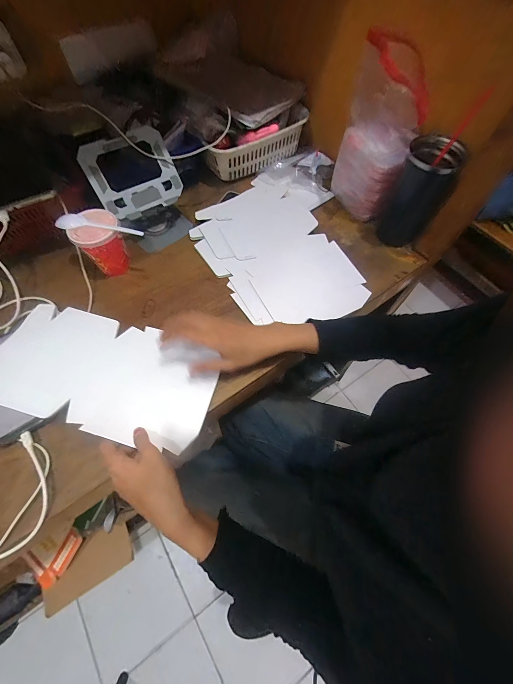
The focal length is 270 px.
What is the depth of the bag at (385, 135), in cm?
47.8
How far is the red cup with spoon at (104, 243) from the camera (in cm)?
46.9
